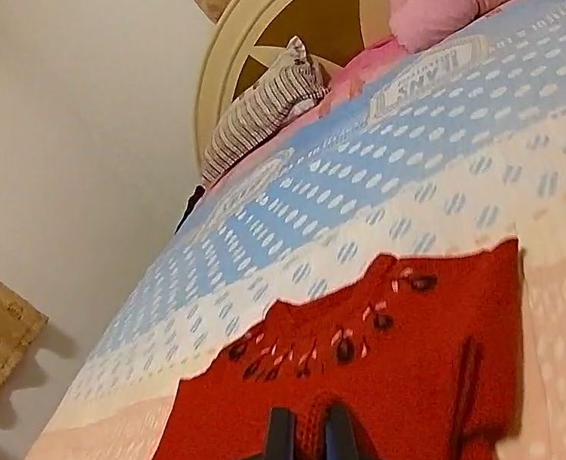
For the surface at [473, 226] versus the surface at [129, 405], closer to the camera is the surface at [473, 226].
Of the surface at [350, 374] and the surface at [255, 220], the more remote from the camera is the surface at [255, 220].
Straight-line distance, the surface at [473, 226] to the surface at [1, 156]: 2371 millimetres.
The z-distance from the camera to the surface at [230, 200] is 1355 millimetres.
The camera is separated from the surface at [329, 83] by 1740 millimetres.
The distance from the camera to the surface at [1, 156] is 2080 millimetres.
